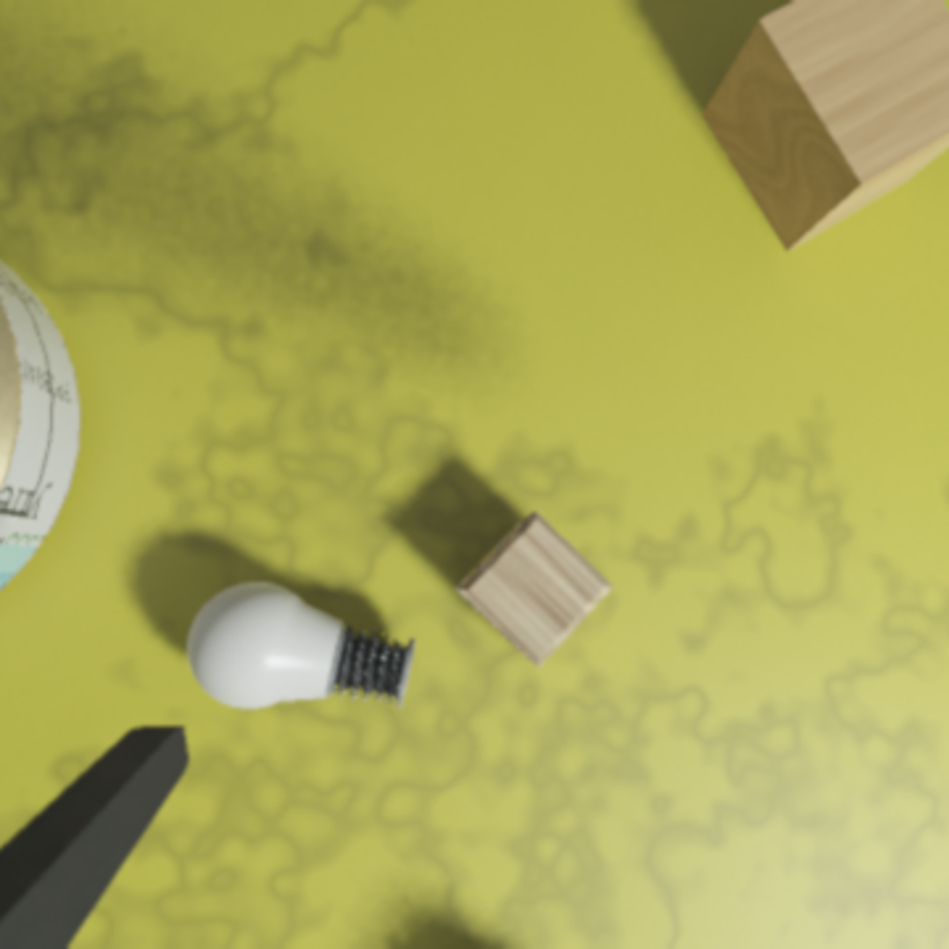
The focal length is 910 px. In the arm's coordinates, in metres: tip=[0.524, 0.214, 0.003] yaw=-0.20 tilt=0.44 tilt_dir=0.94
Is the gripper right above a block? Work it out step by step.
Block: at (533, 589)
Spot straight below the gripper: (532, 676)
Error right in the picture ≈ -0.002 m
Error up in the picture ≈ 0.018 m
Picture right, in the arm's axes = (cos(yaw), sin(yaw)) = (cos(-0.20), sin(-0.20)) = (0.980, -0.199)
Picture up, in the arm's axes = (-sin(yaw), cos(yaw)) = (0.199, 0.980)
Move = error right × picture right + error up × picture up = -0.002 × (0.980, -0.199) + 0.018 × (0.199, 0.980) = (0.002, 0.018) m
New position = tip + move = (0.524, 0.214) + (0.002, 0.018) = (0.526, 0.232) m
Length of the move = √(0.002² + 0.018²) = 0.018 m
Lined up (within 0.02 m)? 0.018 < 0.02, so yes
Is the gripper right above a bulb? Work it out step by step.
Bulb: at (288, 652)
Spot straight below the gripper: (532, 676)
Error right in the picture ≈ -0.046 m
Error up in the picture ≈ 0.008 m
Picture right, in the arm's axes = (cos(yaw), sin(yaw)) = (cos(-0.20), sin(-0.20)) = (0.980, -0.199)
Picture up, in the arm's axes = (-sin(yaw), cos(yaw)) = (0.199, 0.980)
Move = error right × picture right + error up × picture up = -0.046 × (0.980, -0.199) + 0.008 × (0.199, 0.980) = (-0.043, 0.017) m
New position = tip + move = (0.524, 0.214) + (-0.043, 0.017) = (0.481, 0.231) m
Length of the move = √((-0.043)² + 0.017²) = 0.046 m
Lined up (within 0.02 m)? 0.046 ≥ 0.02, so no
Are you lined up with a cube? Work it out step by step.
Cube: at (844, 106)
Spot straight below the gripper: (532, 676)
Error right in the picture ≈ 0.055 m
Error up in the picture ≈ 0.109 m
Picture right, in the arm's axes = (cos(yaw), sin(yaw)) = (cos(-0.20), sin(-0.20)) = (0.980, -0.199)
Picture up, in the arm's axes = (-sin(yaw), cos(yaw)) = (0.199, 0.980)
Move = error right × picture right + error up × picture up = 0.055 × (0.980, -0.199) + 0.109 × (0.199, 0.980) = (0.076, 0.096) m
New position = tip + move = (0.524, 0.214) + (0.076, 0.096) = (0.600, 0.310) m
Length of the move = √(0.076² + 0.096²) = 0.122 m
Lined up (within 0.02 m)? 0.122 ≥ 0.02, so no
